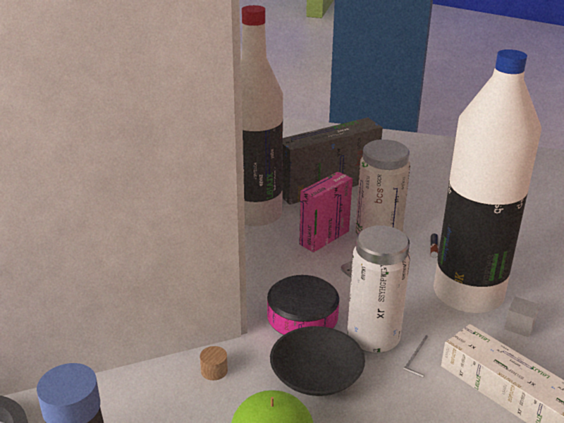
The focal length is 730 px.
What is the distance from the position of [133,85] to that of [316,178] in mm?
486

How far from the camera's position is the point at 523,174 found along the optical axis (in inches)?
31.25

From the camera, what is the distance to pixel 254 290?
92.2 centimetres

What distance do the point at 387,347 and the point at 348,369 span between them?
5.6 cm

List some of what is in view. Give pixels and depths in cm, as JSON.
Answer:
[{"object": "can", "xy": [302, 303], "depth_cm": 84.8}, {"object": "bottle", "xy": [488, 189], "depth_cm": 79.8}, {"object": "box", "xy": [325, 211], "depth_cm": 97.3}, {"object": "cylinder", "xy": [213, 363], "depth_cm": 78.2}]

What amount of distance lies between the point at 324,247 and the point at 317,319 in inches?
7.44

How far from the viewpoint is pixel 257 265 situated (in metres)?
0.967

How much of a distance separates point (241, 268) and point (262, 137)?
23.4cm

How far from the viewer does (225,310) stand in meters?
0.821

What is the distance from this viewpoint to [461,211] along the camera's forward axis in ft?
2.724

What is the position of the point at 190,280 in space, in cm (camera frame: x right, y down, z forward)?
(-9.7, 7.4, 78.2)

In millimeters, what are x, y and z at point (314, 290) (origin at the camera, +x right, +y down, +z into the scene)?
(39, 94, 867)

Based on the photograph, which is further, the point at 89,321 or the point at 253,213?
the point at 253,213

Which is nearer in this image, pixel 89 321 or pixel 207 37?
pixel 207 37

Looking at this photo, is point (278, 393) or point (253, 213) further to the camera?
point (253, 213)

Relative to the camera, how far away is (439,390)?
30.77 inches

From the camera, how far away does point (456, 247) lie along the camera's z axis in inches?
33.70

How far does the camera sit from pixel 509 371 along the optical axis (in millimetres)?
755
